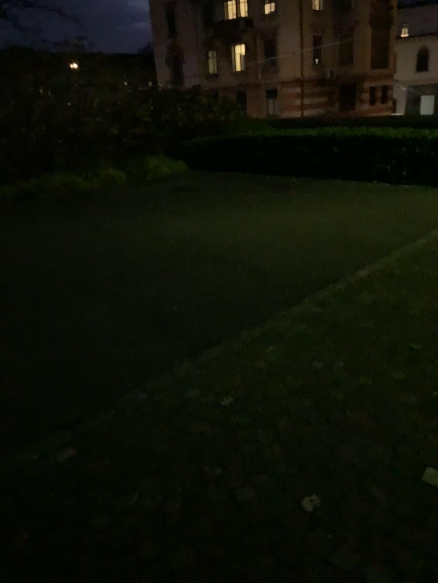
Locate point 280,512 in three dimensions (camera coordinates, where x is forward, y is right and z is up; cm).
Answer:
(176, 23, -82)

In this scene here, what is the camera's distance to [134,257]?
4.81 m

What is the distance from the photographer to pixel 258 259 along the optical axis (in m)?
4.54

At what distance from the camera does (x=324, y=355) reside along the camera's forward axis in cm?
281

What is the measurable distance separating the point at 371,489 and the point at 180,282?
8.40 ft

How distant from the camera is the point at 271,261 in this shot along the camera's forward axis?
4465 millimetres

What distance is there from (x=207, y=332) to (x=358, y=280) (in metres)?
1.43

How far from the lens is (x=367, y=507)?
1759 mm

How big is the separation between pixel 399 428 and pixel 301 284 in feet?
6.08

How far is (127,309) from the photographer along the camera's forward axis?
11.9ft

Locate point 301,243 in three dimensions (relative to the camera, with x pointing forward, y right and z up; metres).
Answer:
(4.93, 0.84, 0.42)

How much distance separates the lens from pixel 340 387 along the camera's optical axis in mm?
2494

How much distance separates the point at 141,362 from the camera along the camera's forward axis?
2.88 meters

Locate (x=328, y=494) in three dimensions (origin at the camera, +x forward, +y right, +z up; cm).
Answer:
(183, 41, -78)

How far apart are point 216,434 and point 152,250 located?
3.03 meters

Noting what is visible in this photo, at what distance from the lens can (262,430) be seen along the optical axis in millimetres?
2211

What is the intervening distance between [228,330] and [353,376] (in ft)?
3.01
